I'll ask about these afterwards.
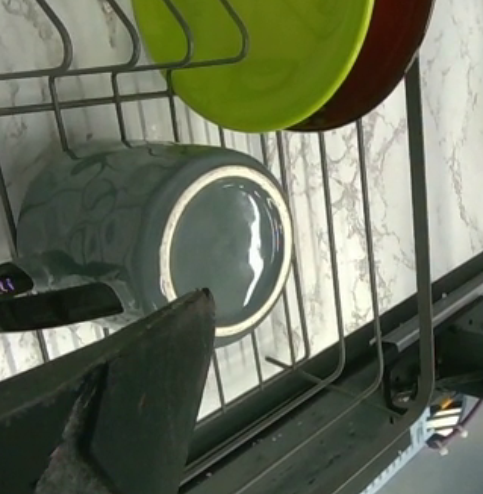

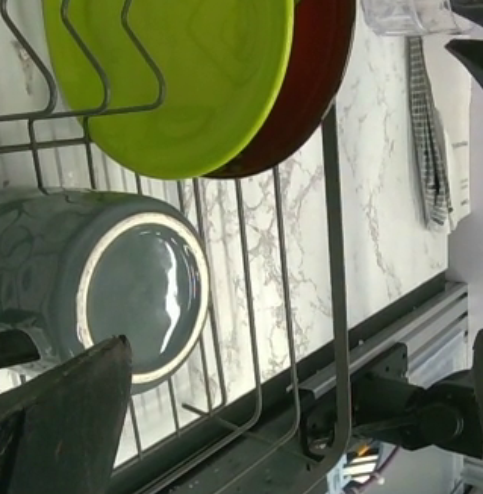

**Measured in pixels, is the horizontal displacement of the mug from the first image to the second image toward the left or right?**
left

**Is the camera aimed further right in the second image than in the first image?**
yes

